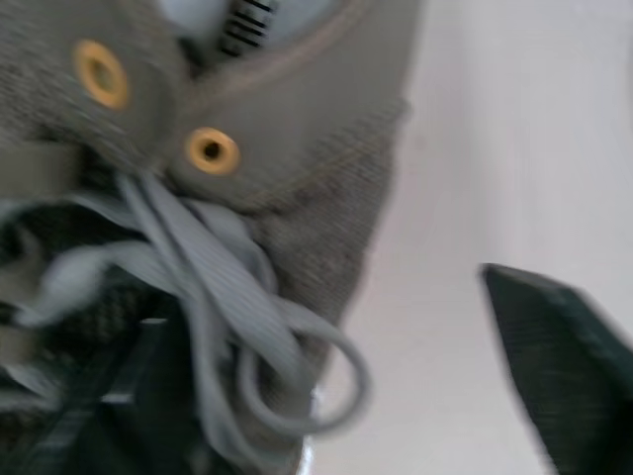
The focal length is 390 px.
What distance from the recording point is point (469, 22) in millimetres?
136

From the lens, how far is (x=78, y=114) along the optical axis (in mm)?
62

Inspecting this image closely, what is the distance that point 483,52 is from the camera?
13.6 centimetres

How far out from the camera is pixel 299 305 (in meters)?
0.08

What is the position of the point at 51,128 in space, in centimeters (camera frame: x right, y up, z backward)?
(-4.4, 1.9, -6.4)

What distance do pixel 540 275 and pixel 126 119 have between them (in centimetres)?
8.6

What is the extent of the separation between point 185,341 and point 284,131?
0.142 feet

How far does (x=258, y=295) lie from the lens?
69mm

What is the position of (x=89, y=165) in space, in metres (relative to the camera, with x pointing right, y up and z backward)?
(-0.040, 0.013, -0.068)

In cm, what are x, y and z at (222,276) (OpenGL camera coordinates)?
(-1.6, -0.6, -6.8)

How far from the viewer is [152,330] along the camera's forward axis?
6.7cm

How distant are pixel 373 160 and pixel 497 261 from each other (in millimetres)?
67

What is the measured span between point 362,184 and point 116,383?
60 millimetres

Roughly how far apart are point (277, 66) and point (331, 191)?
0.087 feet

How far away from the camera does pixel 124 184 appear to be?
6.7 centimetres

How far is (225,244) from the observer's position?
73mm

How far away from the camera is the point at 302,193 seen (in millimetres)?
79

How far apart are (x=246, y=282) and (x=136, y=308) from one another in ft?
0.07
